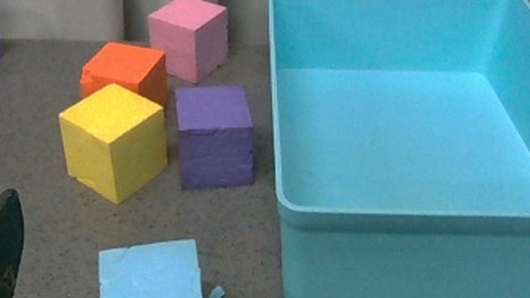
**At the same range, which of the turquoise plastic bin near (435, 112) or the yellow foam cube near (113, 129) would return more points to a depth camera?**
the turquoise plastic bin

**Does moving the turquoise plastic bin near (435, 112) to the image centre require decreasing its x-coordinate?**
yes

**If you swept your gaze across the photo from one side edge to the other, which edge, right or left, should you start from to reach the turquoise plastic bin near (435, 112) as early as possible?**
right

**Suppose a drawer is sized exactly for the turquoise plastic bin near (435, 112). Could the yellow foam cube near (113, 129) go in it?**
yes

